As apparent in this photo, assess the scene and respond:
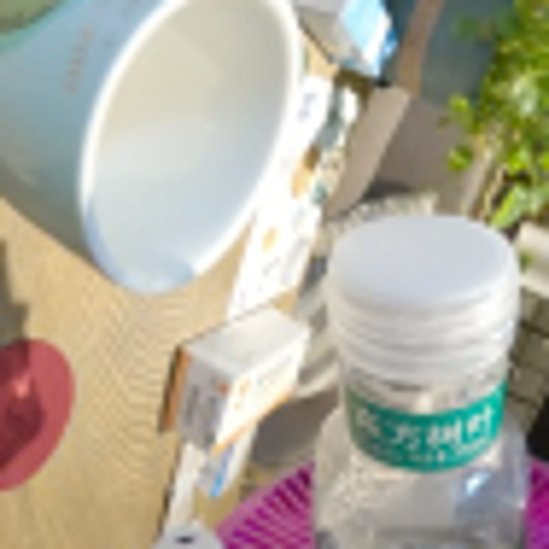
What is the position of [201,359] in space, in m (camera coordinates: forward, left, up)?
(0.364, 0.055, -0.060)

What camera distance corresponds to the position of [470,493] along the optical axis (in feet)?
0.318

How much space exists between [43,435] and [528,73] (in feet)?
1.285

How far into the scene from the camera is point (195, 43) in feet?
0.489

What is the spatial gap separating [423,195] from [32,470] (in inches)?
49.69

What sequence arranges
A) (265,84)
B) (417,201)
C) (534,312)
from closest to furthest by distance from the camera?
1. (265,84)
2. (417,201)
3. (534,312)

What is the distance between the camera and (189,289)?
0.357 meters

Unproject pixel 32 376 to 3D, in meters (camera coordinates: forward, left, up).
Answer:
(0.235, 0.128, -0.050)

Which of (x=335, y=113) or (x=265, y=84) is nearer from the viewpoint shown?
(x=265, y=84)

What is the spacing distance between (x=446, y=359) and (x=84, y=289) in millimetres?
214

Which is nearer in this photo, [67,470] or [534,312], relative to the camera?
[67,470]

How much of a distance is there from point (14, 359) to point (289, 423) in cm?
116.4

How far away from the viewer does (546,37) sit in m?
0.315

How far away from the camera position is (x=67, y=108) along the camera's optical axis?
9.0 cm

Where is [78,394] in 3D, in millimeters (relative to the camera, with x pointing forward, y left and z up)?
(279, 119, -68)

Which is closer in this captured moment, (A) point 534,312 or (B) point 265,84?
(B) point 265,84

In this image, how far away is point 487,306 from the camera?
0.080 meters

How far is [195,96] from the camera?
0.164m

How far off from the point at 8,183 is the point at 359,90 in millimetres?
409

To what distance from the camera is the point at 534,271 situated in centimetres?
463.3

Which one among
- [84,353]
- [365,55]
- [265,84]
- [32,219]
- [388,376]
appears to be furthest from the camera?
[365,55]

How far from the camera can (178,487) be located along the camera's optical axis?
46.2 centimetres

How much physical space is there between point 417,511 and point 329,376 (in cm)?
123.7
